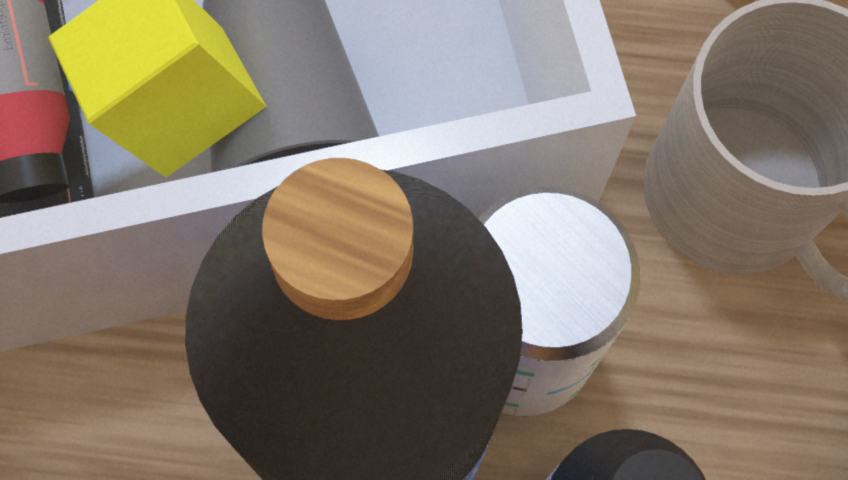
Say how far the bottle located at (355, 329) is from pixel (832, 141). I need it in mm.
362
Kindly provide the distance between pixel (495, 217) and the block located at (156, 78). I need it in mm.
138
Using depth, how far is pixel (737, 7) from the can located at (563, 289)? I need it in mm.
241
